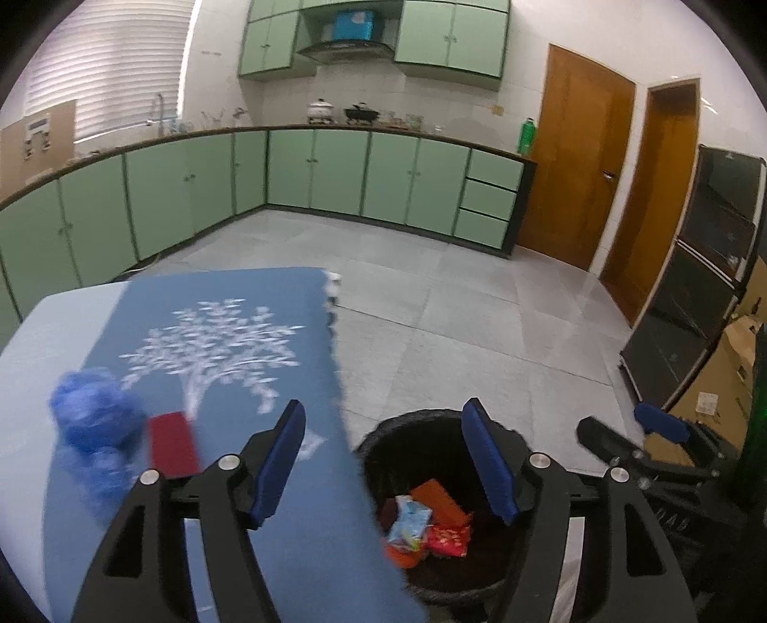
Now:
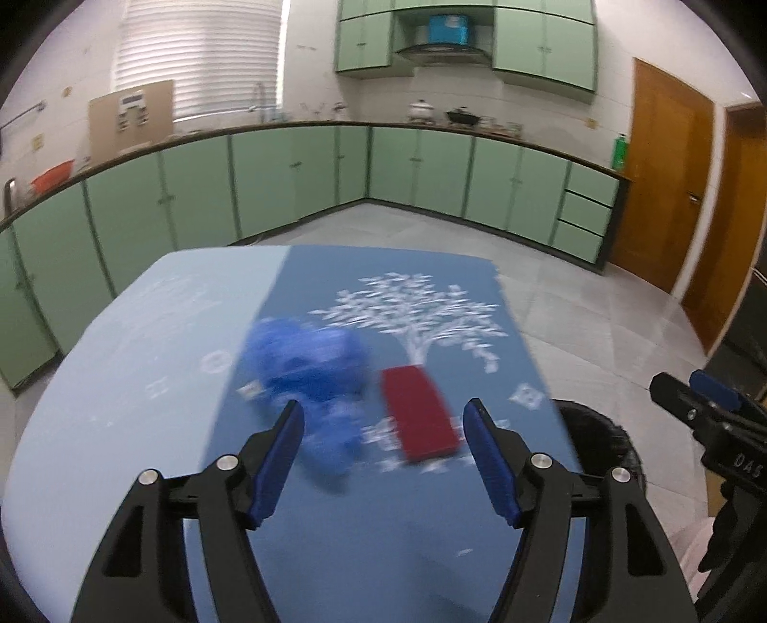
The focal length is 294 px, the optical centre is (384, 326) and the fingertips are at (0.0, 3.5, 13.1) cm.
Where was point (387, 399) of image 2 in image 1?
[153, 448]
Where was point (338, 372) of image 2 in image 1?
[92, 427]
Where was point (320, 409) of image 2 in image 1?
[87, 461]
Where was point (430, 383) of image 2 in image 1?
[190, 430]
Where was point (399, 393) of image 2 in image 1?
[160, 442]
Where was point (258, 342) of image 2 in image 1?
[54, 399]
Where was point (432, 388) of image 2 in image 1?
[191, 436]
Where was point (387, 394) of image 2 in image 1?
[153, 443]
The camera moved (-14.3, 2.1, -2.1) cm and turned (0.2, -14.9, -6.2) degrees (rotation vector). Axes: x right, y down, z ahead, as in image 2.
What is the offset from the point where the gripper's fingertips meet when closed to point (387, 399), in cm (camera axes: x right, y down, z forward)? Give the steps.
Match in image 1: (153, 448)
Lens distortion: too large to triangulate
Estimated depth ~ 21.5 cm
Right of the camera ~ 0.2 cm
Down from the camera ~ 5.5 cm
From the fingertips = (right, down, depth) - fingertips = (0.2, 5.5, 21.5) - (0.0, 3.5, 13.1) = (0.2, 2.0, 8.4) cm
Would closing now pinch that exact spot? no
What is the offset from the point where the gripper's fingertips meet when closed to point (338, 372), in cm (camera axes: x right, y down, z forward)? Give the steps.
Match in image 1: (92, 427)
Lens distortion: too large to triangulate
Estimated depth ~ 18.6 cm
Right of the camera = (x - centre x) * depth / focal length = (338 - 384) * 18.6 / 294 = -2.9 cm
Down from the camera = (y - centre y) * depth / focal length = (372 - 326) * 18.6 / 294 = 2.9 cm
From the fingertips = (right, down, depth) - fingertips = (-2.9, 2.9, 18.6) - (0.0, 3.5, 13.1) = (-2.9, -0.6, 5.5) cm
Would closing now pinch that exact spot? no
